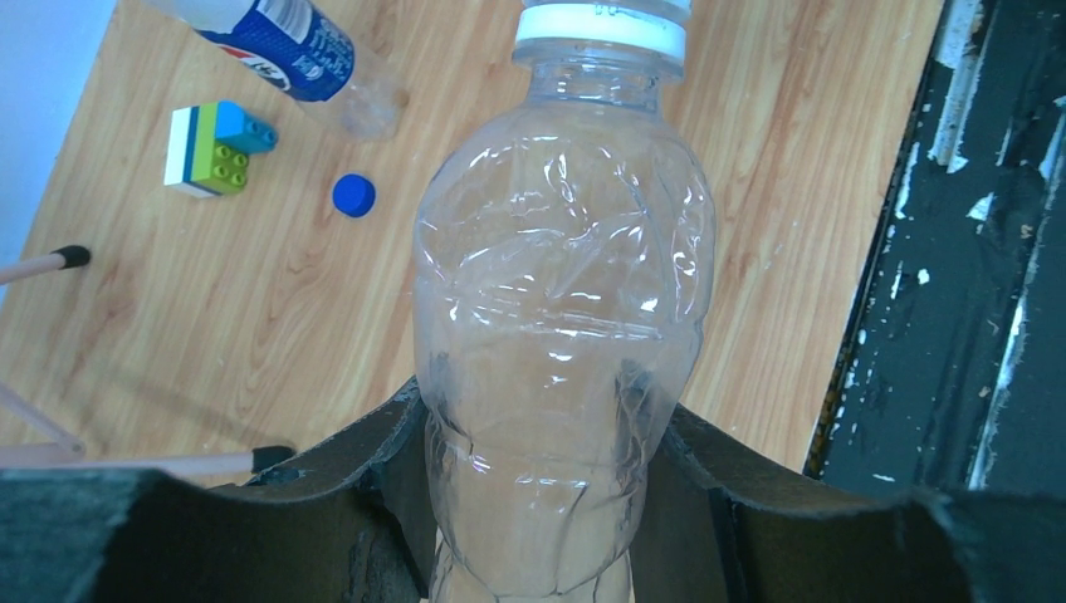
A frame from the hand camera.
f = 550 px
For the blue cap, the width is 31 mm.
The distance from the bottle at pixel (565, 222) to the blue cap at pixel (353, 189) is 339 mm.
